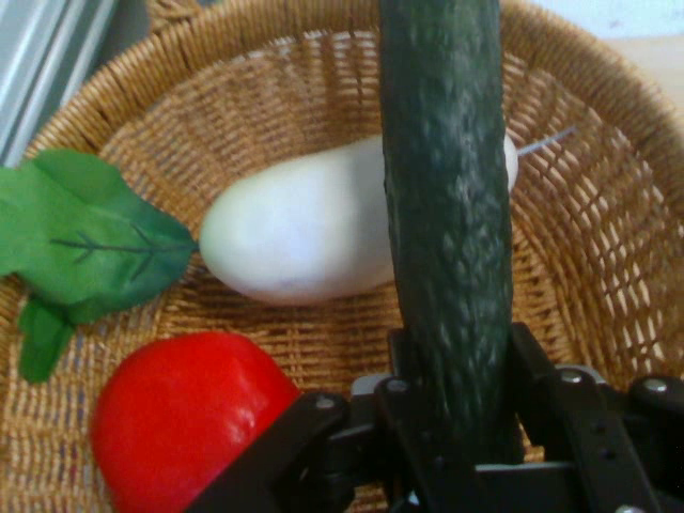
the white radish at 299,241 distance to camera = 238 millimetres
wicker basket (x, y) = 599,213
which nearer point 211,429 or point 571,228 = point 211,429
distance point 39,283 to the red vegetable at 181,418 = 66 millimetres
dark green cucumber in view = yes
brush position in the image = can't see any brush
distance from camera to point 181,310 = 285 millimetres
